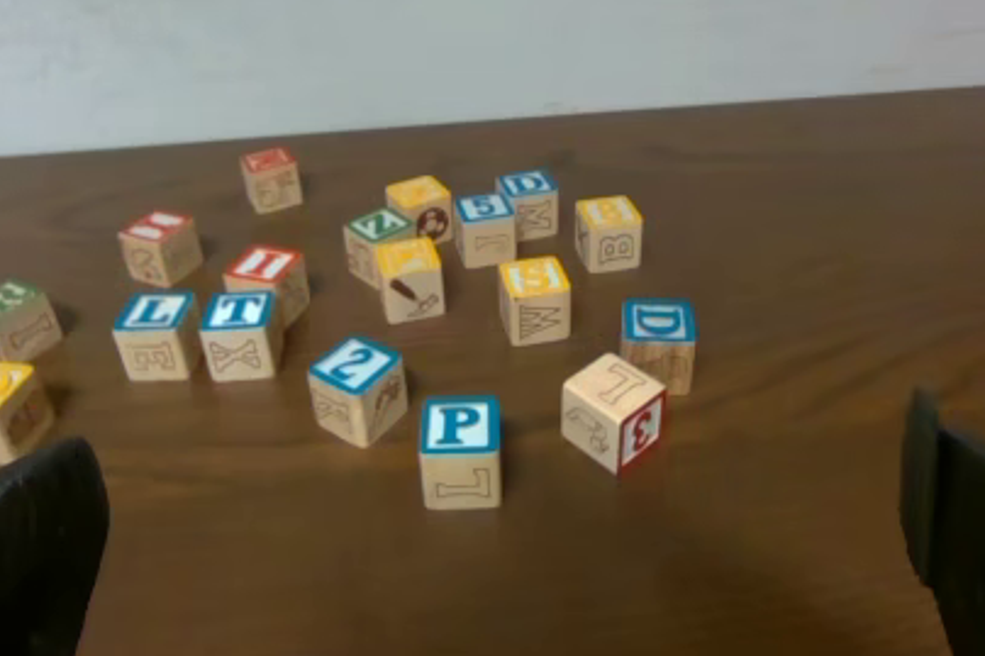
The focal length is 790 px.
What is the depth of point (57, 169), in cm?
57.9
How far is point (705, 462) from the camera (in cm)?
31.8
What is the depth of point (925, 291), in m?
0.41
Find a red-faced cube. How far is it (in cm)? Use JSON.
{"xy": [615, 396], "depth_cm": 30.9}
